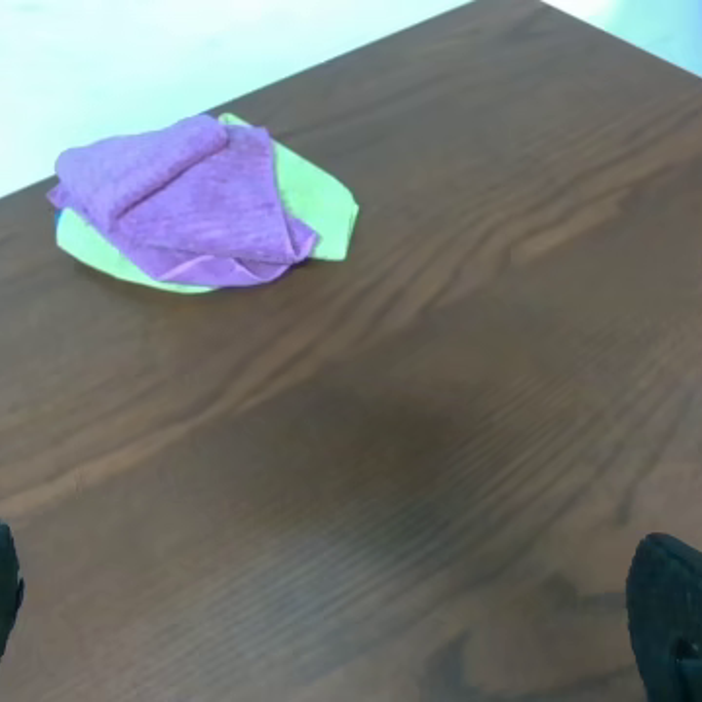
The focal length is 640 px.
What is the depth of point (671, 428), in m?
0.362
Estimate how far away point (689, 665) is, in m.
0.082
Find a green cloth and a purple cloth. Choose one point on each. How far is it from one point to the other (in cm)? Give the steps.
Green cloth: at (316, 197), depth ≈ 48.5 cm
Purple cloth: at (170, 188), depth ≈ 45.2 cm
Difference across the image ≈ 10.5 cm
Depth difference = 48.5 − 45.2 = 3.3 cm
Straight-line distance = √(difference across the image² + depth difference²) = √(10.5² + 3.3²) = 11.0 cm
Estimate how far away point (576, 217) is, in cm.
47.4
